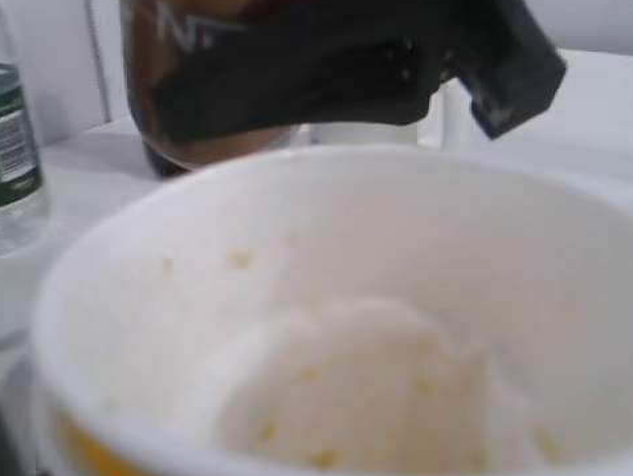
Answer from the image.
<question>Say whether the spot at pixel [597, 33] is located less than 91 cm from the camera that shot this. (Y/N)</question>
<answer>Y.</answer>
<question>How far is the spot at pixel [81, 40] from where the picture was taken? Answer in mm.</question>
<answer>Approx. 458 mm.</answer>
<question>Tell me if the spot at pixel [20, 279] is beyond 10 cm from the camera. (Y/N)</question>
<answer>Y.</answer>
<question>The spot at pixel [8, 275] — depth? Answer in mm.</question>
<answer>Approx. 302 mm.</answer>
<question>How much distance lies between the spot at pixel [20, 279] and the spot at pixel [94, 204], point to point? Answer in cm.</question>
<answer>Approx. 8.3 cm.</answer>
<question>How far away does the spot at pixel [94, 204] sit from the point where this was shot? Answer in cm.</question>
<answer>Approx. 37.2 cm.</answer>
